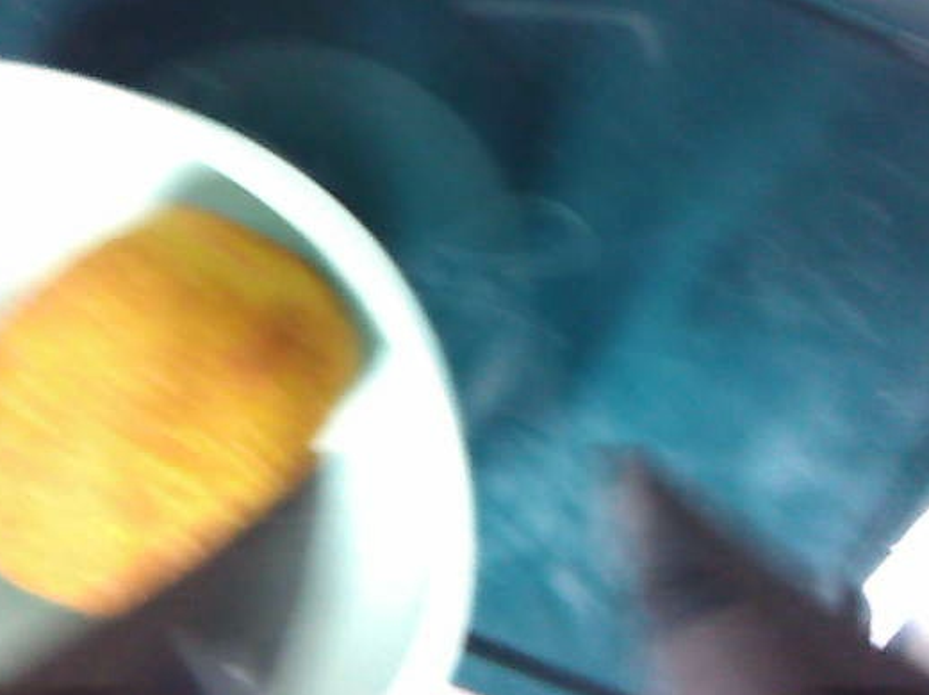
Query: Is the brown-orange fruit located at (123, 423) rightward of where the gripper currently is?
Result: No.
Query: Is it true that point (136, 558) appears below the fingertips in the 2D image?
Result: Yes.
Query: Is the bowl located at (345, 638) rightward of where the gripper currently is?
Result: No.
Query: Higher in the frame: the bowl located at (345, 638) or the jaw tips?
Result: The jaw tips.
